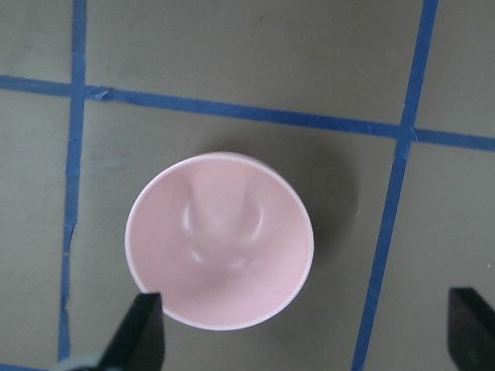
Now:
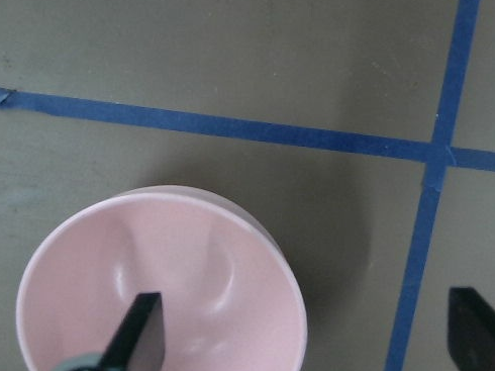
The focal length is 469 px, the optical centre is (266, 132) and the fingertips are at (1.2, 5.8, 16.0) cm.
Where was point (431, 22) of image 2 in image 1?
[400, 41]
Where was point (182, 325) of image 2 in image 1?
[227, 251]
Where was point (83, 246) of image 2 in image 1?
[164, 195]
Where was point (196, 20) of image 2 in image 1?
[239, 40]
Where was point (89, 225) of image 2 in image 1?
[169, 180]
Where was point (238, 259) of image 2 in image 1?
[266, 205]
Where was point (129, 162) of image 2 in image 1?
[190, 138]
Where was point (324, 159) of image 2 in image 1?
[325, 136]
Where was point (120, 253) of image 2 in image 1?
[187, 201]
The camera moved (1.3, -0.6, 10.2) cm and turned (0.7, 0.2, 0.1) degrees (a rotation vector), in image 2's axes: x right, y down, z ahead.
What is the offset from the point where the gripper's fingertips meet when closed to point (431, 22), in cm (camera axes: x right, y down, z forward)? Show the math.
In image 1: (400, 41)
Lens distortion: small
With the camera's turn undone = (400, 41) rotated by (-0.7, -0.2, -0.1) degrees = (398, 47)
Parallax in x = 398 − 431 = -33 px
Pixels from centre = 398 − 266 = 132 px
Depth = (focal length × move right − pixels from centre × move ahead) ÷ parallax = (469 × 1.3 − 132 × 10.2) ÷ (-33) = (609.7 − 1346.4) ÷ (-33) = -736.7 ÷ (-33) = 22.3 cm
Right of the camera = (x − centre x) × depth ÷ focal length = (431 − 266) × 22.3 ÷ 469 = 7.8 cm
Down from the camera = (y − centre y) × depth ÷ focal length = (22 − 132) × 22.3 ÷ 469 = -5.2 cm
Offset = (right, down, depth) − fingertips = (7.8, -5.2, 22.3) − (1.2, 5.8, 16.0) = (6.6, -11.0, 6.3) cm
Between the fingers? no
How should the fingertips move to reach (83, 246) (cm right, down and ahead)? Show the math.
In image 1: (164, 195)
Lens distortion: small
With the camera's turn undone = (164, 195) rotated by (-0.7, -0.2, -0.1) degrees = (162, 201)
Parallax in x = 162 − 83 = 79 px
Pixels from centre = 162 − 266 = -104 px
Depth = (focal length × move right − pixels from centre × move ahead) ÷ parallax = (469 × 1.3 − (-104) × 10.2) ÷ 79 = (609.7 − (-1060.8)) ÷ 79 = 1670.5 ÷ 79 = 21.1 cm
Right of the camera = (x − centre x) × depth ÷ focal length = (83 − 266) × 21.1 ÷ 469 = -8.2 cm
Down from the camera = (y − centre y) × depth ÷ focal length = (246 − 132) × 21.1 ÷ 469 = 5.1 cm
Offset = (right, down, depth) − fingertips = (-8.2, 5.1, 21.1) − (1.2, 5.8, 16.0) = (-9.4, -0.7, 5.1) cm
Between the fingers? no
